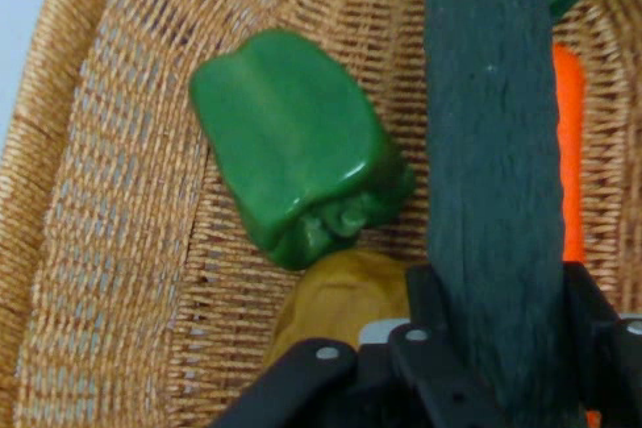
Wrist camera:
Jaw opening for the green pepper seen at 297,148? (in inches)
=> Around 2.3 inches, I'd say.
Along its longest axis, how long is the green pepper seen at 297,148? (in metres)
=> About 0.082 metres, I think.
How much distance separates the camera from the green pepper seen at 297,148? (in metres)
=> Estimated at 0.267 metres.
